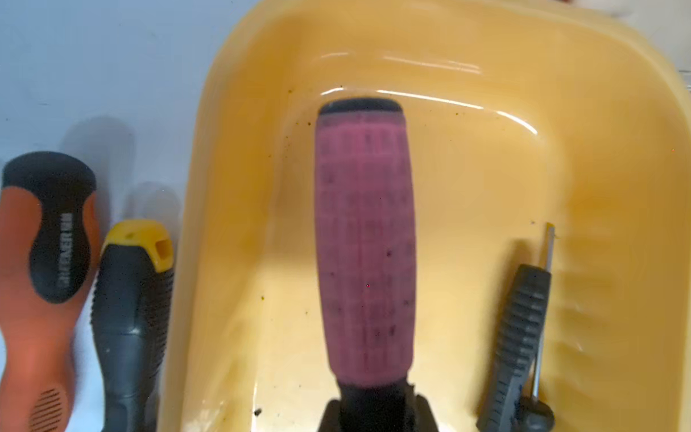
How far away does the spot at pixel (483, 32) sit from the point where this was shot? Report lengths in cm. 12.4 cm
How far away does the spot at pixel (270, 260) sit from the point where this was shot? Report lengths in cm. 16.8 cm
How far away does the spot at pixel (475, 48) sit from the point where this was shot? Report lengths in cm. 13.5 cm
